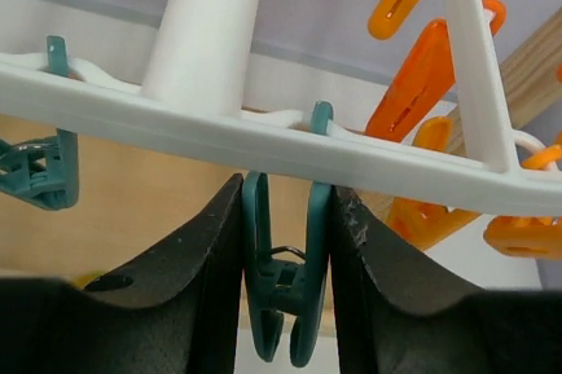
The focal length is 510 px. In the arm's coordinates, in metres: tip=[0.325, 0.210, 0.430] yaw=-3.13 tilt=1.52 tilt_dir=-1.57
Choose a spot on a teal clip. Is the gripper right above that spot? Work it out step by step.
Teal clip: pixel (36, 171)
Where the gripper would land: (287, 183)
Offset right in the image: about -0.066 m
Offset up in the image: about -0.008 m, ignoring height (the point only appears above the landing spot because of the viewpoint)
Image right, in the arm's axes = (cos(yaw), sin(yaw)) = (cos(-3.13), sin(-3.13)) = (-1.000, -0.012)
Image up, in the arm's axes = (-sin(yaw), cos(yaw)) = (0.012, -1.000)
Move = offset right * image right + offset up * image up = -0.066 * (-1.000, -0.012) + (-0.008) * (0.012, -1.000) = (0.066, 0.009) m
Target = tip + move = (0.325, 0.210) + (0.066, 0.009) = (0.391, 0.219) m
Length of the move = sqrt(0.066^2 + 0.009^2) = 0.067 m
Lined up (within 0.02 m)? 0.067 >= 0.02, so no
